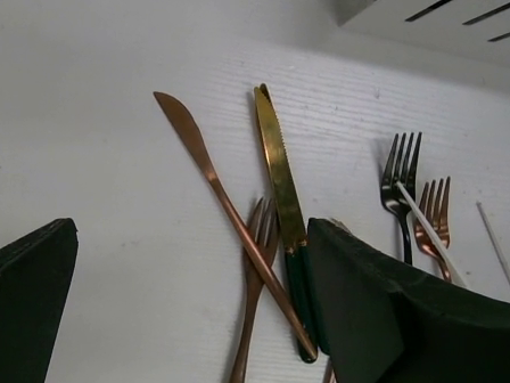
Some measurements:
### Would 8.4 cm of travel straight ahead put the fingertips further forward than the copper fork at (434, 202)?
No.

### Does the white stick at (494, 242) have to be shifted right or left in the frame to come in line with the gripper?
Left.

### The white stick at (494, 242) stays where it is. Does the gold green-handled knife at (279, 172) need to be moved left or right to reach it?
Right.

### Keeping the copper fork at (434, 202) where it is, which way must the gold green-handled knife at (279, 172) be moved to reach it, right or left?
Right.

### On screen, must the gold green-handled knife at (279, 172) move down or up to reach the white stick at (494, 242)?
Down.

